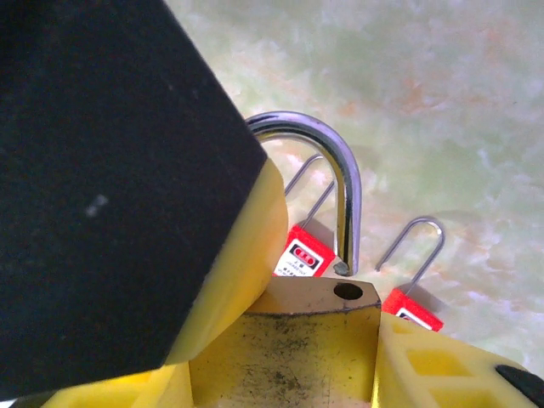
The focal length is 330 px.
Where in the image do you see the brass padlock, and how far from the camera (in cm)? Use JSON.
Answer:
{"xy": [289, 341], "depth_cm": 7.4}

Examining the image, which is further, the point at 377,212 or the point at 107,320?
the point at 377,212

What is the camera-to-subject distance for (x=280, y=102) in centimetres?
26.3

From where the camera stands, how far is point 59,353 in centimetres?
3.9

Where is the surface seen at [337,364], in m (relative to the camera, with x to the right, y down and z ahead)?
(0.014, 0.037, 0.076)

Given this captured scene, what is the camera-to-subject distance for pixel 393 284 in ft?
0.86

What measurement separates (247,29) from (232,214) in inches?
10.15

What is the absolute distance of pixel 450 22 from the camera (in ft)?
0.81

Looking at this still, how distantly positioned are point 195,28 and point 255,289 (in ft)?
0.85

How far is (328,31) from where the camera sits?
10.12 inches

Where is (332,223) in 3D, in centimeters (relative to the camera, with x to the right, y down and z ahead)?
(4.6, 1.5, 26.4)

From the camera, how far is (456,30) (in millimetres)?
248

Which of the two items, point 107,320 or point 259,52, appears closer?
point 107,320

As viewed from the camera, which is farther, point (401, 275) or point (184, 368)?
point (401, 275)

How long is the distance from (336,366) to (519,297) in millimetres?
253

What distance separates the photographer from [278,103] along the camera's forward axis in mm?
263

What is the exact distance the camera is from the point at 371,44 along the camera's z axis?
0.835 ft

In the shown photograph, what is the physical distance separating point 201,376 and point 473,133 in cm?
26.1
